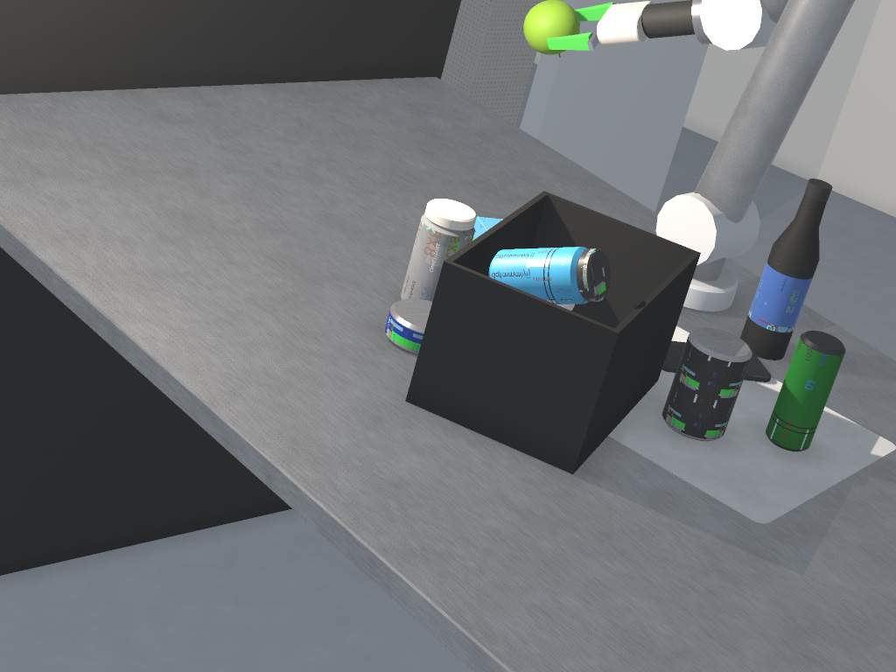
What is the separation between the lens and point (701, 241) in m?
2.48

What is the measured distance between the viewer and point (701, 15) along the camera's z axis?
2.50m

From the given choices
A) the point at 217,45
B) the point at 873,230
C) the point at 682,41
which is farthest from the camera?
the point at 873,230

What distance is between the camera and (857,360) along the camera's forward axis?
2.51 metres

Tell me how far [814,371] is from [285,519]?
4.647 ft

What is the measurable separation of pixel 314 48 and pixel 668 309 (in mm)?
955

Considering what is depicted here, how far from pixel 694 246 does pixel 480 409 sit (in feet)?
1.80

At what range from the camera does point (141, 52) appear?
2.71m

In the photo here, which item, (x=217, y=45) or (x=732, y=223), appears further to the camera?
(x=217, y=45)

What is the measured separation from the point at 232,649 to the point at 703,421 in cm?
110.8

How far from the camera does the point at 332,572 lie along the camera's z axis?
10.701ft

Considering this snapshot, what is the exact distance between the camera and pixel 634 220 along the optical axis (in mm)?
2759

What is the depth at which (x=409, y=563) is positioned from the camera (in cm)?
180.8

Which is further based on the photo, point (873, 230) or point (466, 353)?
point (873, 230)

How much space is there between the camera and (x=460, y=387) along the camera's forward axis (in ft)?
6.76

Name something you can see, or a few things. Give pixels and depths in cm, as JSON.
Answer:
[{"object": "bottle", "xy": [787, 277], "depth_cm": 238.9}, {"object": "can", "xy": [706, 384], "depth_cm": 215.0}]

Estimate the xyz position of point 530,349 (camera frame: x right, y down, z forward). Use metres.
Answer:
(0.086, 0.014, 2.013)

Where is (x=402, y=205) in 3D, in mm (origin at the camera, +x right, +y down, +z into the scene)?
(-60, -175, 2594)
